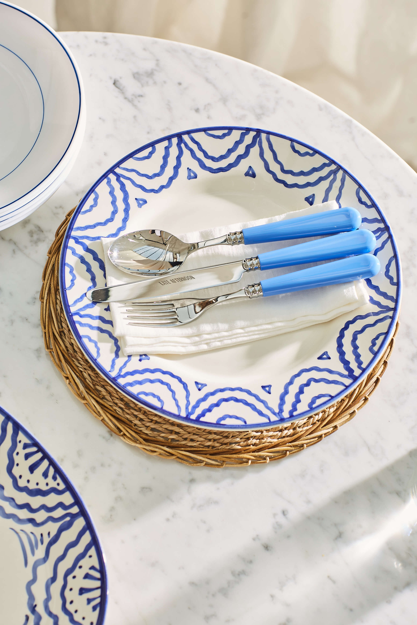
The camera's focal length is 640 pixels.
Query: Measure longest side of the silver spoon. I need it in mm. Roughly is fine. Don't use digits.
Result: Two hundred eight millimetres.
Query: Can you tell how far the silver knife is from the camera? I need it in mm. Roughly is fine. Don't use digits.
Result: Five hundred thirty-three millimetres.
Query: Looking at this picture, how long is the silver knife? I need it in mm. Roughly is fine. Don't use digits.
Result: Two hundred thirty-three millimetres.
Query: What length does the silver fork at pixel [251, 291] have? I need it in mm. Roughly is fine. Don't use digits.
Result: Two hundred three millimetres.
